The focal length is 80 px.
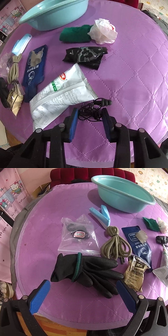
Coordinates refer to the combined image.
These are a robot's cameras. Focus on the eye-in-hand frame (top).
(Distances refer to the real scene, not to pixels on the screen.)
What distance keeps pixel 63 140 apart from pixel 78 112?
5.6 cm

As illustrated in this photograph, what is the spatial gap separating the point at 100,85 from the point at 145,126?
12.2 centimetres

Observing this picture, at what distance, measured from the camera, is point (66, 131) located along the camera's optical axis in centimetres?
6.9

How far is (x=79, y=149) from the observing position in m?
0.12

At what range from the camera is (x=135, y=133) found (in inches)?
2.28

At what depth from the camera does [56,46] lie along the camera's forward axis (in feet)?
0.59

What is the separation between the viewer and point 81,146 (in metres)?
0.12

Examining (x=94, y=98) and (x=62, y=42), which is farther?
(x=62, y=42)

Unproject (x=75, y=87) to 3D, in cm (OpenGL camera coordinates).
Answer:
(-1.3, -0.5, -11.7)

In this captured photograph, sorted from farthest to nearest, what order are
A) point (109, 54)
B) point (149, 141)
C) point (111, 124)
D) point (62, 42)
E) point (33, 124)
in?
point (62, 42)
point (109, 54)
point (33, 124)
point (111, 124)
point (149, 141)

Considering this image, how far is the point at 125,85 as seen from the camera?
0.13 m

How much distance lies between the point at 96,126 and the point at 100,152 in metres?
0.06

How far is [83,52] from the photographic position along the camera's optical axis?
5.19 inches

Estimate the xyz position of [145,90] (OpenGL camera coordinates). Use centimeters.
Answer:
(11.4, -1.1, -11.7)

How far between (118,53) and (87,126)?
0.15 m

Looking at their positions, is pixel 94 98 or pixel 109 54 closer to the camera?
pixel 94 98

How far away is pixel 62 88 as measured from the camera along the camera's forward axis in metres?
0.12

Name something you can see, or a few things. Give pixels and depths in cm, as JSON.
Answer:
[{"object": "white pouch", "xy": [64, 93], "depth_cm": 11.1}, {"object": "purple quilt", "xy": [136, 77], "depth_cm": 12.5}, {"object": "white bag", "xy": [103, 32], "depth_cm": 10.2}, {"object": "black packet", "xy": [86, 55], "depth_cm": 12.9}, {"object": "tangled black earphones", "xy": [91, 109], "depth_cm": 11.8}]
